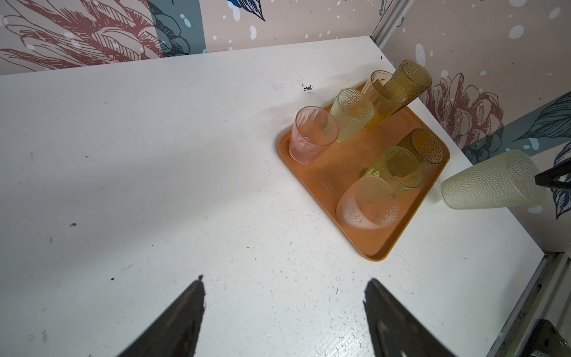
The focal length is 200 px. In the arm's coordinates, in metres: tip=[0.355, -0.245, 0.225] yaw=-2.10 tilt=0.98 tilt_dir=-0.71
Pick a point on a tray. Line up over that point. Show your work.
Tray: pixel (330, 174)
Going straight down, the gripper lands at: (242, 289)
Offset right in the picture ≈ 0.150 m
Offset up in the picture ≈ 0.181 m
Picture right, in the arm's axes = (cos(yaw), sin(yaw)) = (cos(-2.10), sin(-2.10)) = (-0.505, -0.863)
Picture up, in the arm's axes = (-sin(yaw), cos(yaw)) = (0.863, -0.505)
Move = offset right · picture right + offset up · picture up = 0.150 · (-0.505, -0.863) + 0.181 · (0.863, -0.505) = (0.080, -0.221) m
New position = tip + move = (0.355, -0.245) + (0.080, -0.221) = (0.435, -0.466) m
Length of the move = √(0.080² + (-0.221)²) = 0.235 m
Lined up before the move (within 0.02 m)? 0.235 ≥ 0.02, so no
